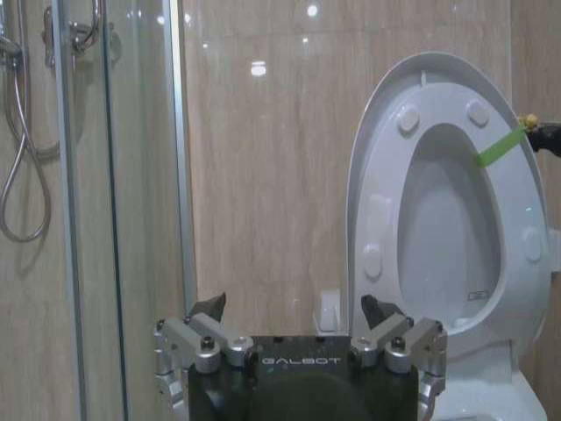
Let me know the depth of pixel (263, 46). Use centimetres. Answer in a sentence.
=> It's about 89.3cm away.
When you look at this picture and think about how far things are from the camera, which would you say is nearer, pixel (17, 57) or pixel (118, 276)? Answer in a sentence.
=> Pixel (118, 276) is closer.
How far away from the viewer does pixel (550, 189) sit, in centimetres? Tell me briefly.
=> Maybe 81.1cm.
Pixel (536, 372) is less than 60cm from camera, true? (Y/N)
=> N.
